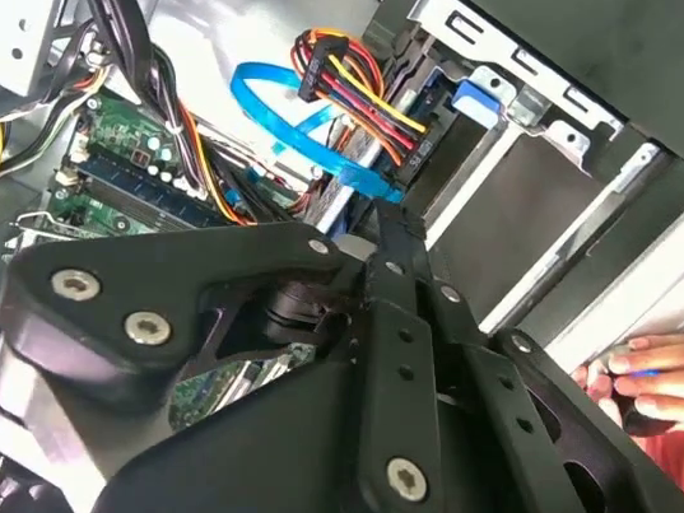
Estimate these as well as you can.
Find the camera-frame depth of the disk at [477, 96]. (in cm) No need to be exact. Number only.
17
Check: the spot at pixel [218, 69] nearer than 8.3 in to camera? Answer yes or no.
no
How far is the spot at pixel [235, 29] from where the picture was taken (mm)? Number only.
315
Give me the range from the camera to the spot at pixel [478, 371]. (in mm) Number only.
92
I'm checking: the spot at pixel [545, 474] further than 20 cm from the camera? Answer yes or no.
no
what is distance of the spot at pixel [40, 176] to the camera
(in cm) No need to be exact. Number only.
36
